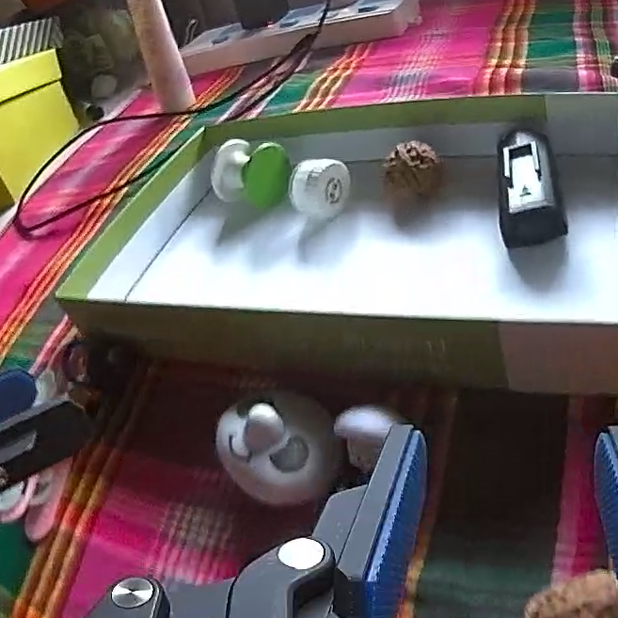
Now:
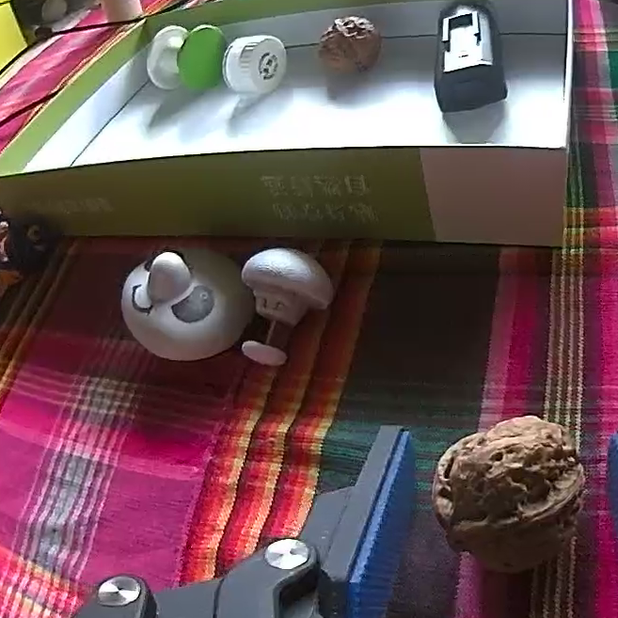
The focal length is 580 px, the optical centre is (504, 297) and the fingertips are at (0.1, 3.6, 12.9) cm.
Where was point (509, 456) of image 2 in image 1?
[586, 611]
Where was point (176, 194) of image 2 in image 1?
[256, 335]
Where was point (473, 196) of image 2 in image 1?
[546, 358]
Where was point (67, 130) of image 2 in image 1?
[134, 243]
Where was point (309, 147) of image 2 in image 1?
[391, 314]
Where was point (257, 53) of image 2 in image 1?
[323, 179]
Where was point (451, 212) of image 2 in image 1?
[524, 370]
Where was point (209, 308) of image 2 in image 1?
[304, 458]
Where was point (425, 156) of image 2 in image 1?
[503, 329]
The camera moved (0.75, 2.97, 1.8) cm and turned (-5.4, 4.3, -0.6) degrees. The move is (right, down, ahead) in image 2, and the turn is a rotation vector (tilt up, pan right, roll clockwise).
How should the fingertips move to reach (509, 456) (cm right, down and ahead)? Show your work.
Match in image 1: (586, 611)
Lens distortion: too large to triangulate
Depth ~ 10.0 cm
Right of the camera = (x - centre x) * depth / focal length = (509 - 504) * 10.0 / 580 = 0.1 cm
Down from the camera = (y - centre y) * depth / focal length = (456 - 297) * 10.0 / 580 = 2.7 cm
Offset = (right, down, depth) - fingertips = (0.1, 2.7, 10.0) - (0.1, 3.6, 12.9) = (0.0, -0.9, -2.9) cm
Is that point where the fingertips would close? maybe
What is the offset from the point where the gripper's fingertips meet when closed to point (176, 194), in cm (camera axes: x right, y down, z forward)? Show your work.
Match in image 1: (256, 335)
Lens distortion: too large to triangulate
Depth ~ 16.5 cm
Right of the camera ~ -10.7 cm
Down from the camera ~ -3.4 cm
Offset = (right, down, depth) - fingertips = (-10.7, -3.4, 16.5) - (0.1, 3.6, 12.9) = (-10.8, -7.0, 3.6) cm
Is that point where the fingertips would close? no
